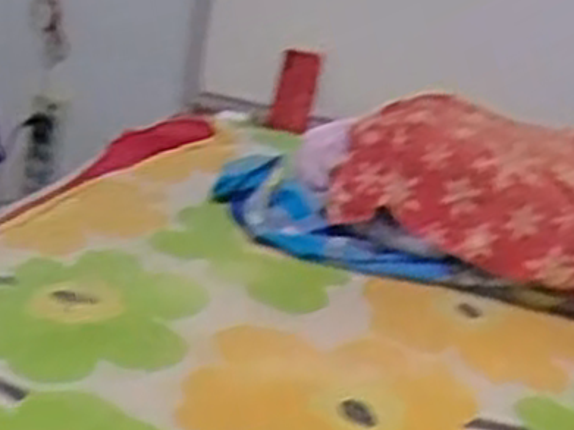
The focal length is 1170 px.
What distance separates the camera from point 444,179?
1585mm

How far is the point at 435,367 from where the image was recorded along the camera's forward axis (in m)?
1.364

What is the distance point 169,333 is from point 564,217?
53.5 centimetres

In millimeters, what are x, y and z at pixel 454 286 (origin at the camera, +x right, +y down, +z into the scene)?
(221, 95, 1574)

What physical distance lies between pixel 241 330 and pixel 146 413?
0.250 m

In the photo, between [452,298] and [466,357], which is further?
[452,298]

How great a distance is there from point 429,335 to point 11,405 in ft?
1.816

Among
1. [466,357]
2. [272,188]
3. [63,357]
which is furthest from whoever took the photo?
[272,188]

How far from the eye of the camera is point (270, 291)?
1.509 m

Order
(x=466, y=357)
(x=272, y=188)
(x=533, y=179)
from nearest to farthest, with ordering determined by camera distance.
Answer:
1. (x=466, y=357)
2. (x=533, y=179)
3. (x=272, y=188)

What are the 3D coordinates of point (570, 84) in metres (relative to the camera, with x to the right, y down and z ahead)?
(0.456, -0.212, 1.923)

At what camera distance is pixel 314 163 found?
175.6 cm

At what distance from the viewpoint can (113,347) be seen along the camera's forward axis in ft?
4.212

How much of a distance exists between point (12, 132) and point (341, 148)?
1.024 meters

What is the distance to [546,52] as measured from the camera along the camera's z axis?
6.329ft

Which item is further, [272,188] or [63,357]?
[272,188]

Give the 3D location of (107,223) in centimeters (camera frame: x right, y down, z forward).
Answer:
(-25.6, 1.3, 164.9)

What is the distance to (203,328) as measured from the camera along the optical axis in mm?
1357

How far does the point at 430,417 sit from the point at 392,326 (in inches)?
9.28

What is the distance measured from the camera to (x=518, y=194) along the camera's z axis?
1536mm

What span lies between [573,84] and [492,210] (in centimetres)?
48.1

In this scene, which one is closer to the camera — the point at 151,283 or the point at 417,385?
the point at 417,385

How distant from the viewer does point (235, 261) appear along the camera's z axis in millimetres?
1558
